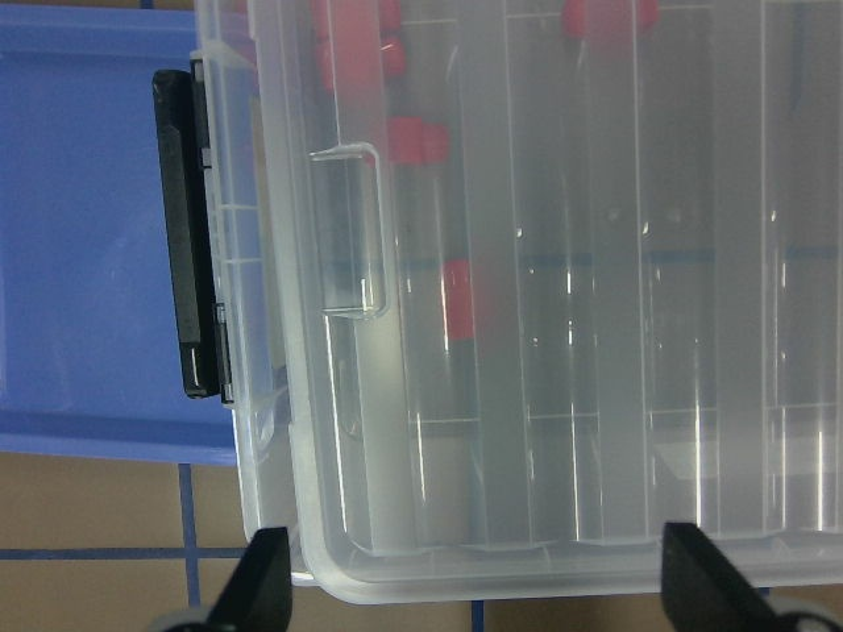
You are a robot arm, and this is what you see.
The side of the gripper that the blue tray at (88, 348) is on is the left.
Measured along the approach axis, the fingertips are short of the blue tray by 0.328 m.
